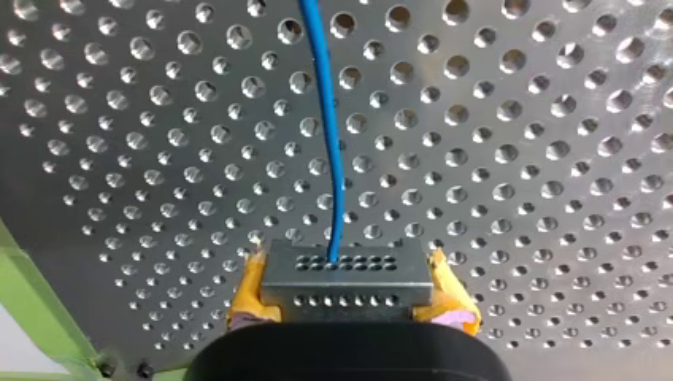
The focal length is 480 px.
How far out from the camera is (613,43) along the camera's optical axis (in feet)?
0.558

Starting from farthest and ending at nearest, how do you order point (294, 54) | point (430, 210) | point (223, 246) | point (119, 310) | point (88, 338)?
point (88, 338)
point (119, 310)
point (223, 246)
point (430, 210)
point (294, 54)

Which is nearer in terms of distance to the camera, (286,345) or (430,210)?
(286,345)

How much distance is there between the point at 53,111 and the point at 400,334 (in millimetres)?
199

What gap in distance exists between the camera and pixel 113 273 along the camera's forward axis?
274 millimetres

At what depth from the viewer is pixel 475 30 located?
172mm

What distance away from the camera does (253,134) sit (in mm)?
208

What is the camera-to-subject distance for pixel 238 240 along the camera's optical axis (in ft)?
0.814

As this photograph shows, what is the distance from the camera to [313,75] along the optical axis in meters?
0.188

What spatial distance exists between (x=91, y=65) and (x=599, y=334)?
0.284 metres

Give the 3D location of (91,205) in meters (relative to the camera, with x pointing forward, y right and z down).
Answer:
(0.243, -0.125, 0.001)

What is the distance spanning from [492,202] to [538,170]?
24 millimetres

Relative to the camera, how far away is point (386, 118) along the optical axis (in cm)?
19.7

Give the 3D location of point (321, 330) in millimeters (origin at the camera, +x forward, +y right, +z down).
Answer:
(79, -3, 21)

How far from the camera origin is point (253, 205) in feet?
0.768

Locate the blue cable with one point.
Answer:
(332, 159)

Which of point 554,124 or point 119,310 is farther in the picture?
point 119,310

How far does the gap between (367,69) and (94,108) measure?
11.9 cm

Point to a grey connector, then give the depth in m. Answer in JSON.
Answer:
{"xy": [345, 273], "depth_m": 0.115}
